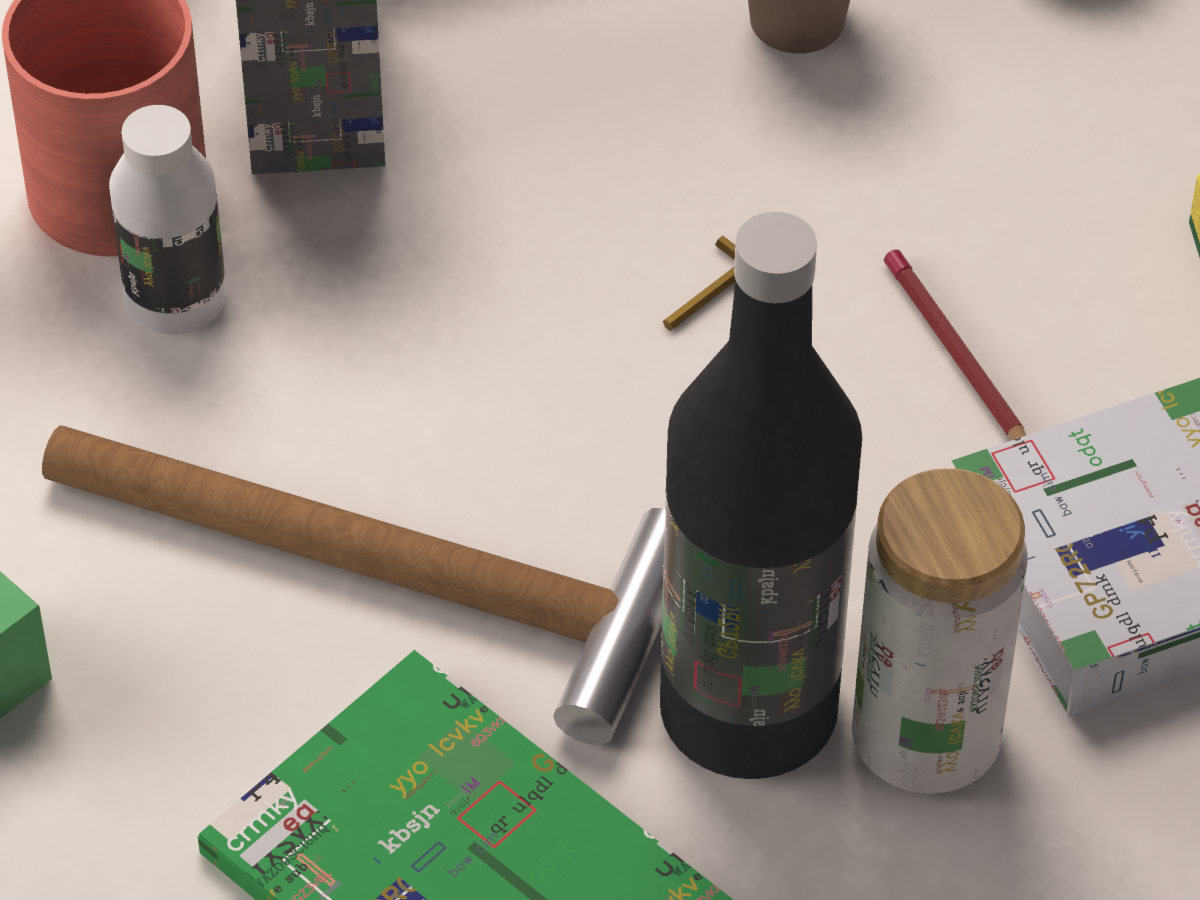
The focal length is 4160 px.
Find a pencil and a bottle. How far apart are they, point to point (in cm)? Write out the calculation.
Pencil: at (954, 344), depth ≈ 187.7 cm
Bottle: at (167, 224), depth ≈ 183.0 cm
Difference in the image plane ≈ 35.4 cm
Depth difference = 187.7 − 183.0 = 4.7 cm
Straight-line distance = √(difference in the image plane² + depth difference²) = √(35.4² + 4.7²) = 35.7 cm
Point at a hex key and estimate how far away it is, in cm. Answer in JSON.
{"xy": [707, 292], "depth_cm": 189.9}
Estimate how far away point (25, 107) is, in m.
1.859
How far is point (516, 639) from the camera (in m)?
1.787
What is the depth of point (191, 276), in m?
1.862
